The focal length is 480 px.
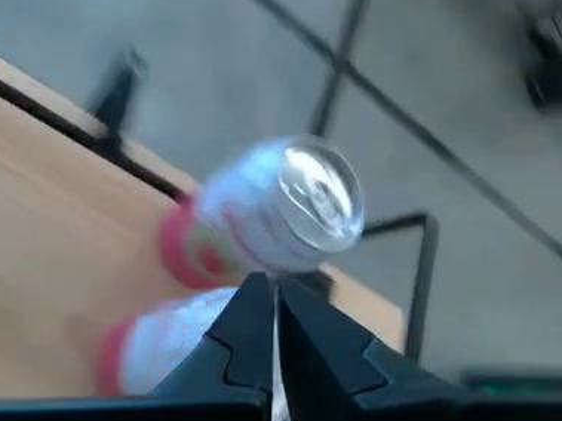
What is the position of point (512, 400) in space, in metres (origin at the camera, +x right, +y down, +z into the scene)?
(0.017, 0.014, 0.038)

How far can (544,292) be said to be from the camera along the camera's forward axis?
2.54m

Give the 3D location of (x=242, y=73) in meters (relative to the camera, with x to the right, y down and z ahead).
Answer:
(-0.134, -0.460, 1.617)

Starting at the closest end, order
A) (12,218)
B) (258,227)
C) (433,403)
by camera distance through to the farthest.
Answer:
(433,403), (258,227), (12,218)

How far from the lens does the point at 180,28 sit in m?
1.50

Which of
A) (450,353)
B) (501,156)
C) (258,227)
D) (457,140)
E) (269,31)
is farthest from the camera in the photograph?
(501,156)

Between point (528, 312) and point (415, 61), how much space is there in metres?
1.30

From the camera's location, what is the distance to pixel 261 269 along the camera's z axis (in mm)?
238

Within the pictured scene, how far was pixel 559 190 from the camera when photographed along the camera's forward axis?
292.9 centimetres

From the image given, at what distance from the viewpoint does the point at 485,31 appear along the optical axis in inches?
111.35

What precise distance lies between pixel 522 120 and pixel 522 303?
107.6cm

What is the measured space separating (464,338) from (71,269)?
2.03 meters

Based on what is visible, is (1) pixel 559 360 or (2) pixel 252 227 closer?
(2) pixel 252 227

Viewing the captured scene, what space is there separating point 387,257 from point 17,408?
72.39 inches

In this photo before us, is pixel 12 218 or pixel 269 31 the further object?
pixel 269 31

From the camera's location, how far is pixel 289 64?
5.803 feet

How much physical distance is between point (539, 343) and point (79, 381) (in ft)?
8.43

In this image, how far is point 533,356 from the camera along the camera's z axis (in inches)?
91.41

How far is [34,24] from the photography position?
1.21 m

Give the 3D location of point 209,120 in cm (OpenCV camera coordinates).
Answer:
(-22.4, -27.7, 148.3)

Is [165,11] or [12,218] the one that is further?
[165,11]

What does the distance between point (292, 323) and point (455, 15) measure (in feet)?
9.64

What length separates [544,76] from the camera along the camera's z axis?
300.0 centimetres
